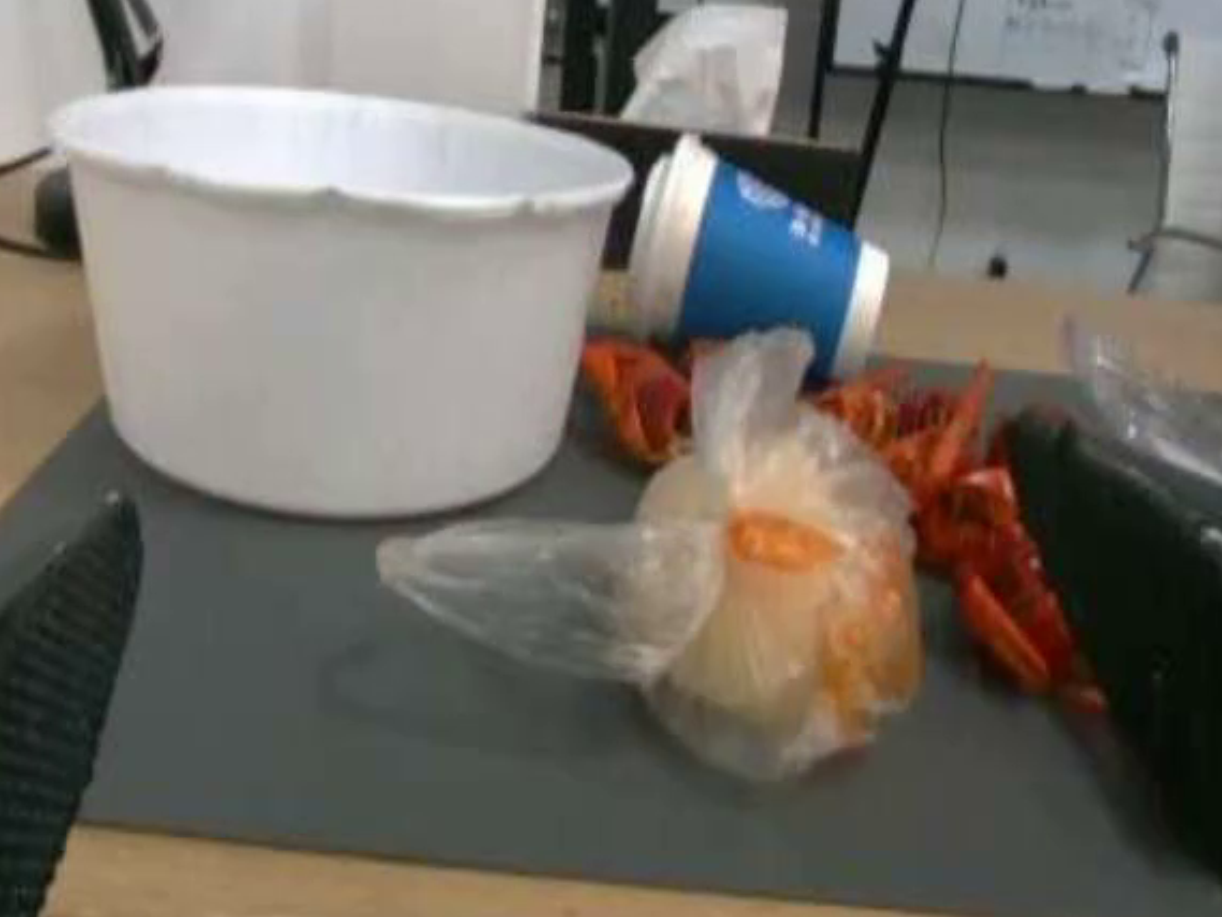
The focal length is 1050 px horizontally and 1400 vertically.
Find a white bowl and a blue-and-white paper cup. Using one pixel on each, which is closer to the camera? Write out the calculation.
White bowl: at (340, 282), depth ≈ 33.8 cm
Blue-and-white paper cup: at (733, 260), depth ≈ 53.4 cm
Comparison: 33.8 < 53.4
Closer to the camera: white bowl
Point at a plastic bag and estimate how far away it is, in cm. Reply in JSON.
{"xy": [754, 593], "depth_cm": 26.5}
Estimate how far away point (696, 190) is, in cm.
54.0
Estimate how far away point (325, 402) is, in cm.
35.4
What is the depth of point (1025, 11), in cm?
246.9
